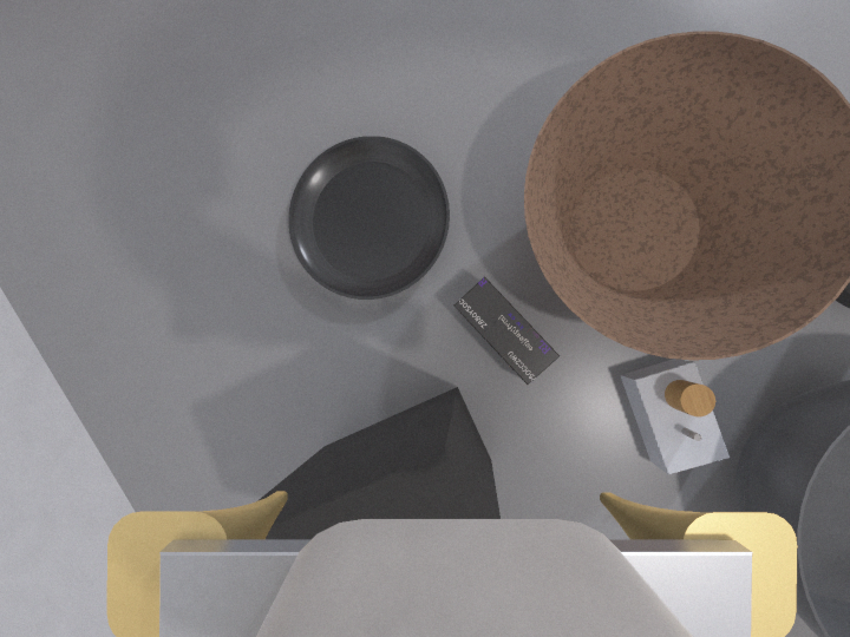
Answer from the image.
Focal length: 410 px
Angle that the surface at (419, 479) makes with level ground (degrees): 0°
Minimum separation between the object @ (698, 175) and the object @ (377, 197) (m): 0.079 m
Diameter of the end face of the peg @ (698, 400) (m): 0.023 m
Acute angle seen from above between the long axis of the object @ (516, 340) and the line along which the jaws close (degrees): 47°
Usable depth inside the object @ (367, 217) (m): 0.010 m
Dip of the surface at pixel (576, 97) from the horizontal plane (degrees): 70°
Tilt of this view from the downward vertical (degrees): 6°
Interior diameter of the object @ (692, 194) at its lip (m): 0.198 m
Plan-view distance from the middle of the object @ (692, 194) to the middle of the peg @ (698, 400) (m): 0.133 m
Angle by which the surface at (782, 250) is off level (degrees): 61°
